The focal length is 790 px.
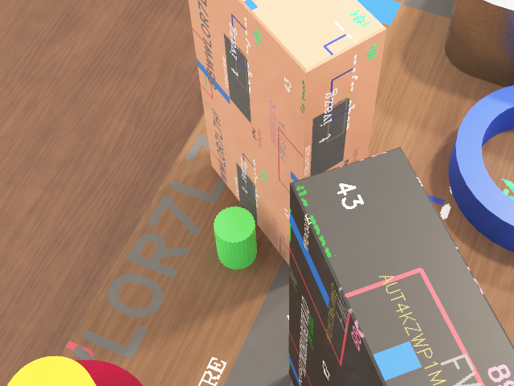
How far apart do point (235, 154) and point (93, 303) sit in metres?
0.11

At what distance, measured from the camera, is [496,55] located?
0.48 m

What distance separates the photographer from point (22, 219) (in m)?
1.29

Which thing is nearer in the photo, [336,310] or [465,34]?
[336,310]

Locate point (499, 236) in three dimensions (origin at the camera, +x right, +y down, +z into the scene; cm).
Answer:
(13.1, 2.3, 43.0)

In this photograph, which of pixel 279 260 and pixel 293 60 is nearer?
pixel 293 60

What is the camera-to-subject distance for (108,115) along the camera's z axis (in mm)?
1398

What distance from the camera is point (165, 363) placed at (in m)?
0.41

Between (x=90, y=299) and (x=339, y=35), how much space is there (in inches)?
38.86

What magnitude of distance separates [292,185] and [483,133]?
0.23 m

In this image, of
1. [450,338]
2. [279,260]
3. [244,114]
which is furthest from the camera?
[279,260]

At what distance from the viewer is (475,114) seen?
454 millimetres

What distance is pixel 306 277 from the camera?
0.896ft

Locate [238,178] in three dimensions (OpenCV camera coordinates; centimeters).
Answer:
(-1.0, -0.8, 43.2)

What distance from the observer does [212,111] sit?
411 mm

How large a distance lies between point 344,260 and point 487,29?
0.916 feet

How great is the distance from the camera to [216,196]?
0.46 m

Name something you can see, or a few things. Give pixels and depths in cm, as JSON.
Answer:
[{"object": "box", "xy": [284, 95], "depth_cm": 31.4}]
